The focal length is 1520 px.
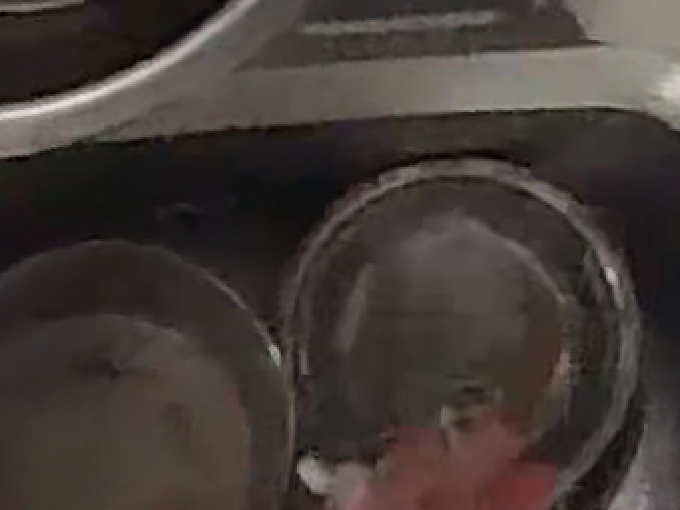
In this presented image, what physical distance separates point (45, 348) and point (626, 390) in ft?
0.916

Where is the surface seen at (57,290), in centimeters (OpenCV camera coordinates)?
(-13.8, 1.7, 73.5)

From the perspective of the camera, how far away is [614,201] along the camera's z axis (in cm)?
76.3

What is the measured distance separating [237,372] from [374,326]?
77mm

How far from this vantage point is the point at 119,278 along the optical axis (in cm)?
74.9

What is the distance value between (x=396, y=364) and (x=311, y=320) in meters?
0.050

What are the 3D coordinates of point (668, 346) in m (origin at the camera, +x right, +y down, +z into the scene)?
(0.164, 0.046, 0.762)

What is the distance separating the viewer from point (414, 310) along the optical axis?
0.751 meters

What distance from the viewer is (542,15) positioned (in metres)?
0.654

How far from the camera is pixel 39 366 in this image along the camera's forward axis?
2.414 ft

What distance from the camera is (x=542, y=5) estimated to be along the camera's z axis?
0.651m

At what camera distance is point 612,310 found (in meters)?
0.704

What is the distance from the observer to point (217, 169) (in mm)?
755

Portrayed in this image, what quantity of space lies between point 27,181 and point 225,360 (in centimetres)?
13.6

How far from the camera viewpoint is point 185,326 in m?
0.764

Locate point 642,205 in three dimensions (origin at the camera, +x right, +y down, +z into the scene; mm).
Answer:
(150, -24, 760)

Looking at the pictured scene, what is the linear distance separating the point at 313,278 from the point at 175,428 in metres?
0.110

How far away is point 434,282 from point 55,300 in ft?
0.610
